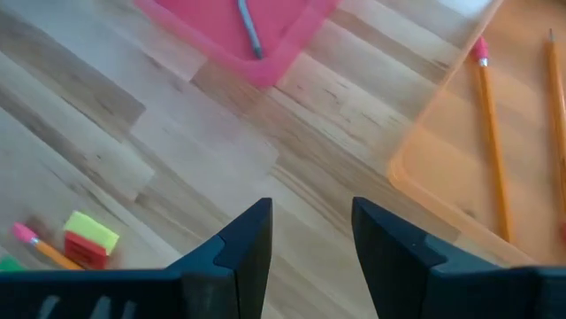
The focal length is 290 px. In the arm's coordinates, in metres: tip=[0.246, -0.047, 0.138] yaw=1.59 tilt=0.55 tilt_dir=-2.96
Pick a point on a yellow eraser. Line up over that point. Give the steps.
Yellow eraser: at (81, 224)
Spot straight below the gripper: (318, 212)
Error right in the image ≈ -0.218 m
Error up in the image ≈ -0.011 m
Image right, in the arm's axes = (cos(yaw), sin(yaw)) = (cos(1.59), sin(1.59)) = (-0.019, 1.000)
Image up, in the arm's axes = (-sin(yaw), cos(yaw)) = (-1.000, -0.019)
Move = error right · image right + error up · image up = -0.218 · (-0.019, 1.000) + (-0.011) · (-1.000, -0.019) = (0.015, -0.218) m
Target = tip + move = (0.246, -0.047) + (0.015, -0.218) = (0.261, -0.265) m
Length of the move = √(0.015² + (-0.218)²) = 0.219 m
Lined up before the move (within 0.02 m)? 0.219 ≥ 0.02, so no
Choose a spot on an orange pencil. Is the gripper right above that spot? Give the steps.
Orange pencil: at (22, 231)
Spot straight below the gripper: (318, 212)
Error right in the image ≈ -0.273 m
Error up in the image ≈ -0.017 m
Image right, in the arm's axes = (cos(yaw), sin(yaw)) = (cos(1.59), sin(1.59)) = (-0.019, 1.000)
Image up, in the arm's axes = (-sin(yaw), cos(yaw)) = (-1.000, -0.019)
Move = error right · image right + error up · image up = -0.273 · (-0.019, 1.000) + (-0.017) · (-1.000, -0.019) = (0.022, -0.273) m
Target = tip + move = (0.246, -0.047) + (0.022, -0.273) = (0.268, -0.320) m
Length of the move = √(0.022² + (-0.273)²) = 0.274 m
Lined up (within 0.02 m)? 0.274 ≥ 0.02, so no
